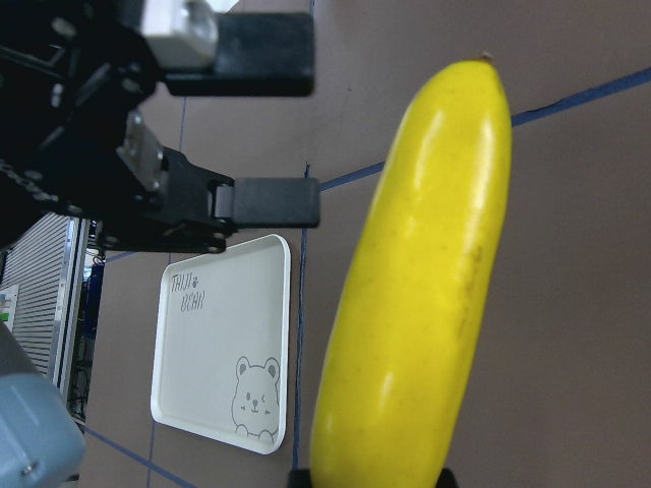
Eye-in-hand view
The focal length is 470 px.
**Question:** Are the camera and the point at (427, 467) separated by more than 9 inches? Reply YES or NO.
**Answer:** NO

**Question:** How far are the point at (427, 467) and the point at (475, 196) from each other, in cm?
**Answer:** Approx. 7 centimetres

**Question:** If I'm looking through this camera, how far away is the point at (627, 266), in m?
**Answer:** Approx. 0.31 metres

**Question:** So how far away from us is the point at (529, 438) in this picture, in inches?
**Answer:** Approx. 13 inches

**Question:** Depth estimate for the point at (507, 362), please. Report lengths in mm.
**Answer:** Approx. 361 millimetres

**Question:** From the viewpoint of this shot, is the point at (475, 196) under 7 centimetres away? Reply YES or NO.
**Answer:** NO

